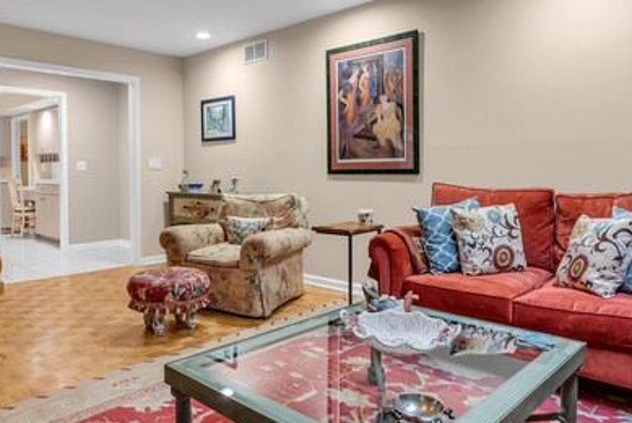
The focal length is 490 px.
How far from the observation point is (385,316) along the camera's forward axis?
2.01m

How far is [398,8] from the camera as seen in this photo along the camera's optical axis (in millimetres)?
3805

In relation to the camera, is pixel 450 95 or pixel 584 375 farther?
pixel 450 95

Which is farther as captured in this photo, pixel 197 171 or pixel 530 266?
pixel 197 171

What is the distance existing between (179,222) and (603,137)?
3.97m

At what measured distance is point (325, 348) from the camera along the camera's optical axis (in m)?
1.95

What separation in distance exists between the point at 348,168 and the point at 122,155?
395cm

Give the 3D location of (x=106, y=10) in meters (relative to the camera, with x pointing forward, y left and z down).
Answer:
(3.82, 1.78, -1.70)

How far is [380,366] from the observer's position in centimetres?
181

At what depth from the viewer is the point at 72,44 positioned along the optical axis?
4539 mm

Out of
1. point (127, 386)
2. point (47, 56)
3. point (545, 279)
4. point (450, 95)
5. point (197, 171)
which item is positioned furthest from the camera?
point (197, 171)

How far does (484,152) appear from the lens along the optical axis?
11.6 ft

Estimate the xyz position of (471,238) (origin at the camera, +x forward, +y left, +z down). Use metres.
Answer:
(2.86, -0.85, 0.14)

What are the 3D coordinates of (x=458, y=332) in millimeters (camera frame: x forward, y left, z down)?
(2062, -553, 469)

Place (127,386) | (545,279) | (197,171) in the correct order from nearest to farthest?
(127,386) → (545,279) → (197,171)

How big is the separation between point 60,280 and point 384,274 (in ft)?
10.9

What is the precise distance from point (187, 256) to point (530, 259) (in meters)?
2.32

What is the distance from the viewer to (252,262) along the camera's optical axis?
3.42m

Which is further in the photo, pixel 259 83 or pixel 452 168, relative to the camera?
pixel 259 83

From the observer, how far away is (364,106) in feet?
13.2

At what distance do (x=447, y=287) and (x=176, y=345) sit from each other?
160cm

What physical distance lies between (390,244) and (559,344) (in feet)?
3.61

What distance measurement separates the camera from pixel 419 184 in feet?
12.6
